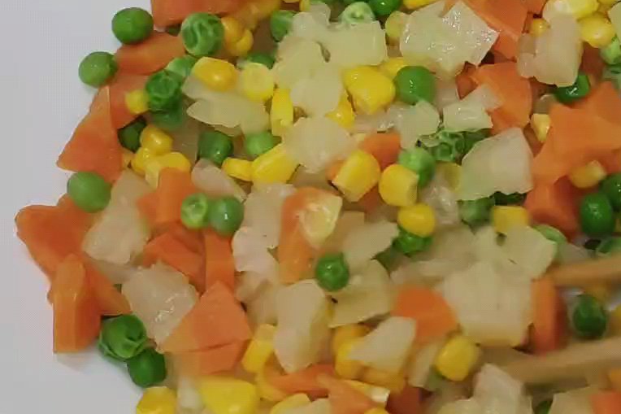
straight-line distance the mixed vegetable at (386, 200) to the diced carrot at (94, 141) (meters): 0.065
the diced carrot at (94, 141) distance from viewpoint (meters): 0.368
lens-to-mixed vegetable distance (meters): 0.363
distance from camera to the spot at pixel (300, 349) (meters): 0.344
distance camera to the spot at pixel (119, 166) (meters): 0.372
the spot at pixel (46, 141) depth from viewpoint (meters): 0.369
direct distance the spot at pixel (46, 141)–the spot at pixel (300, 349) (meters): 0.075
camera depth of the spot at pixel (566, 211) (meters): 0.366
